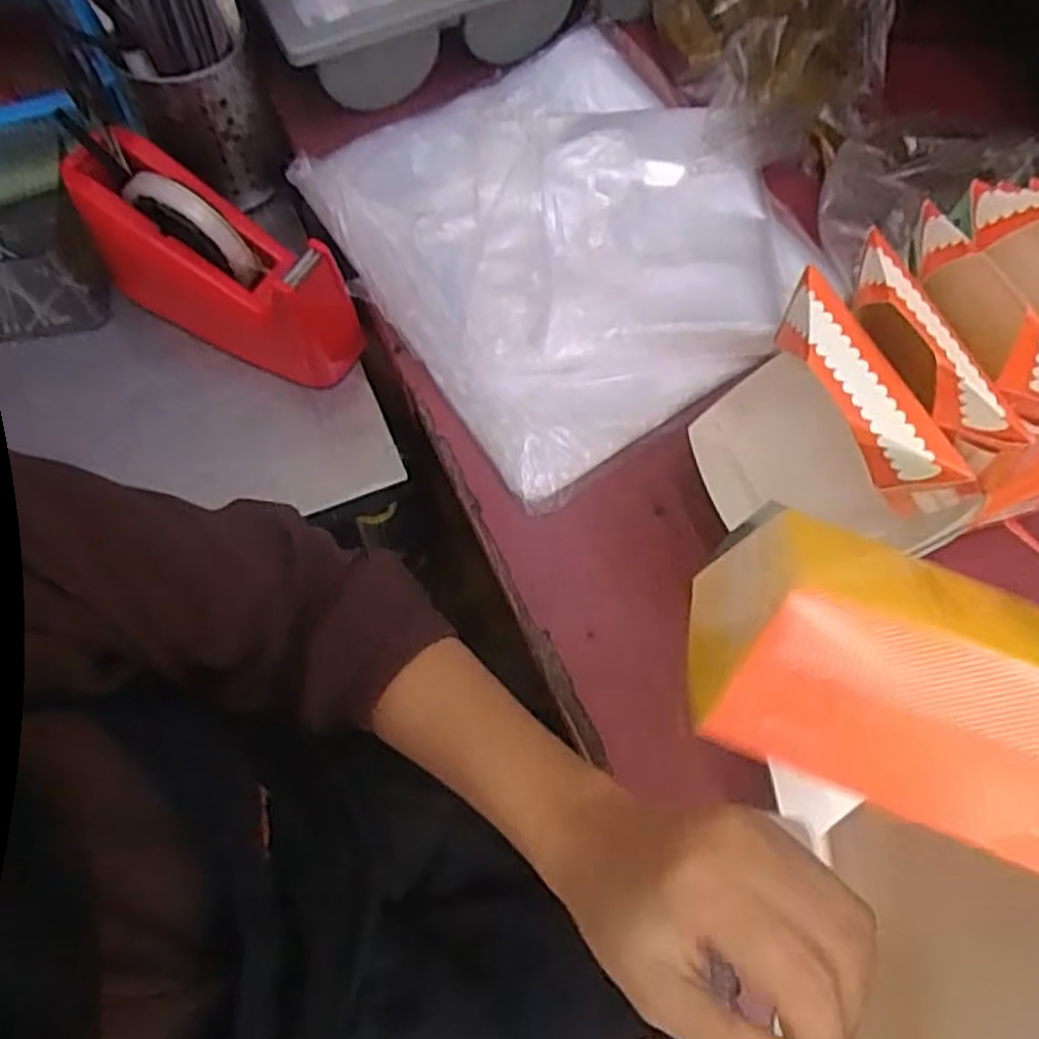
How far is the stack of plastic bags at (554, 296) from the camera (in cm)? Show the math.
Edges: (462, 95), (677, 413)
Actual span ≈ 27.8 cm
Span in the image = √((677 - 462)² + (413 - 95)²) = 384 px
Focal length ≈ 820 px
Depth = focal length × actual span / span in the image = 820 × 27.8 / 384 = 59.4 cm
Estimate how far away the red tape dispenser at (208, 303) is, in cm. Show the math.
Edges: (59, 172), (362, 353)
Actual span ≈ 24.2 cm
Span in the image = √((362 - 59)² + (353 - 172)²) = 353 px
Depth = focal length × actual span / span in the image = 820 × 24.2 / 353 = 56.2 cm
